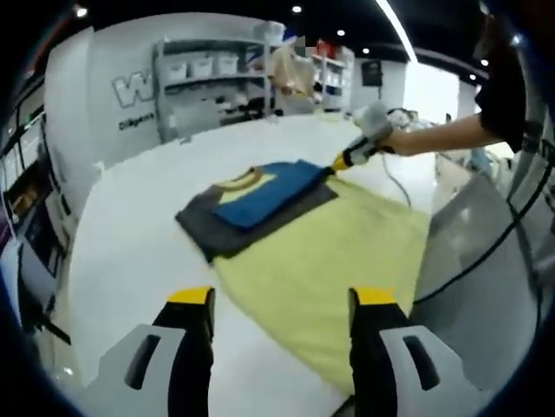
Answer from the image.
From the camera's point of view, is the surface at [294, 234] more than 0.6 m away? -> Nope
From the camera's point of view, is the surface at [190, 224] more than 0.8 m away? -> Nope
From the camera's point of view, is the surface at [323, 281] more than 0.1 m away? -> Yep
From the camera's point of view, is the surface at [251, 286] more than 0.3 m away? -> Nope
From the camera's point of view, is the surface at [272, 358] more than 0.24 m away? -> Nope
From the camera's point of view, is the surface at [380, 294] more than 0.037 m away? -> Yep
